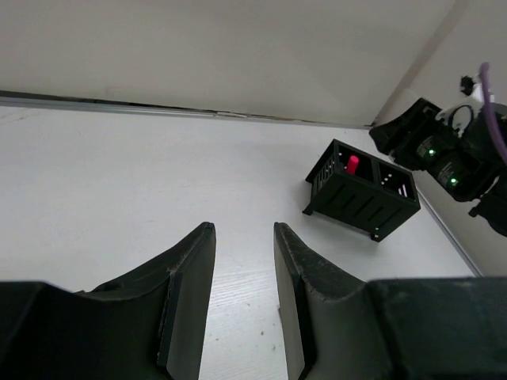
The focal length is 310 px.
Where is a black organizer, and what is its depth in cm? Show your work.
Location: (374, 199)
Edge pixels: (311, 172), (412, 214)
Size in the image = sqrt((412 - 311)^2 + (214 - 172)^2) = 109 px
Actual size: about 22.1 cm
Depth = focal length * actual size / size in the image = 310 * 22.1 / 109 = 62.9 cm
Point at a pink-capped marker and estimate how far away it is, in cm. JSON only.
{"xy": [352, 164], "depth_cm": 59.1}
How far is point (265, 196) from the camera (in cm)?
64.5
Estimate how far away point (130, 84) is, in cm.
65.1
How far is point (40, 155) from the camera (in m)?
0.519
